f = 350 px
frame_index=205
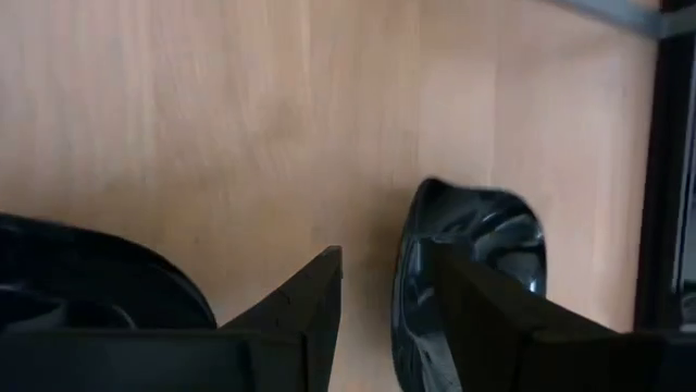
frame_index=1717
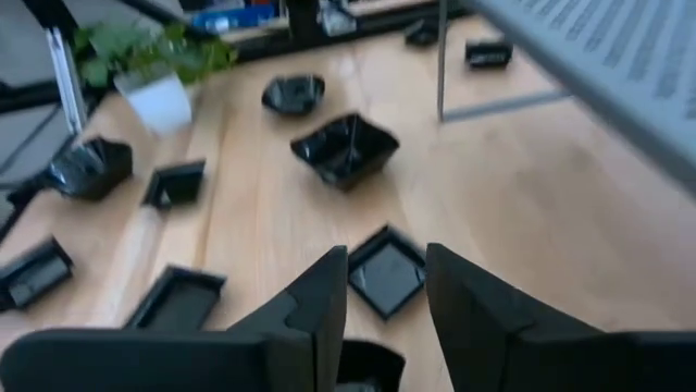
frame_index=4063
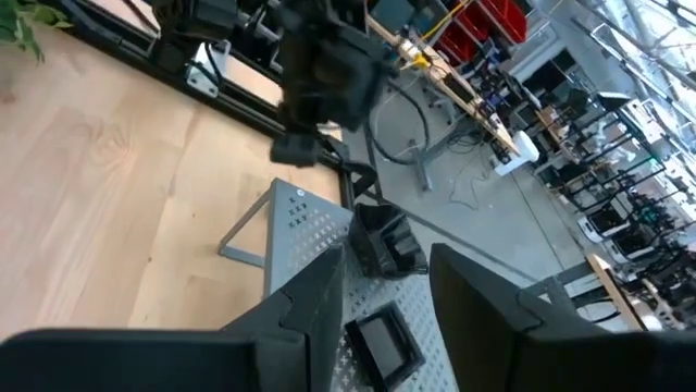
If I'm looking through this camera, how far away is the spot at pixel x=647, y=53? about 442.5 cm
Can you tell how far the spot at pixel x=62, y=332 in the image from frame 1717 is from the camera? about 3.5 cm
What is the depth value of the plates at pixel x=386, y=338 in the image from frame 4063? about 32.3 cm
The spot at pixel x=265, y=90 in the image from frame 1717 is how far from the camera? about 47.0 cm
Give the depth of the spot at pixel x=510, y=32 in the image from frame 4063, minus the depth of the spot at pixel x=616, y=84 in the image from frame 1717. 396.5 cm
